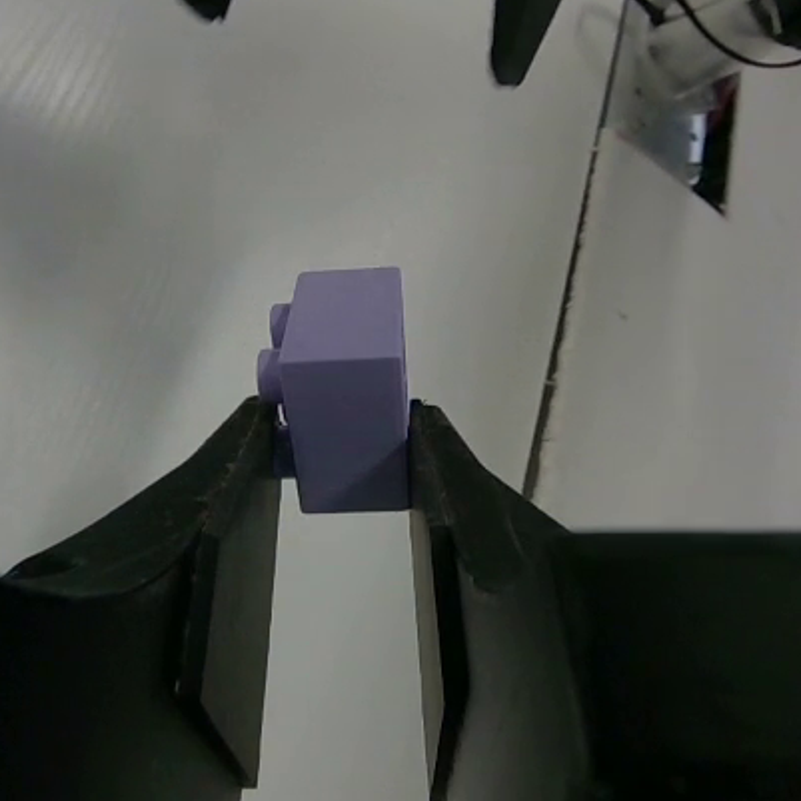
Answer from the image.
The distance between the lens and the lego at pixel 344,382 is 123 millimeters.
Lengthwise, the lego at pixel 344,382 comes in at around 43 millimeters.
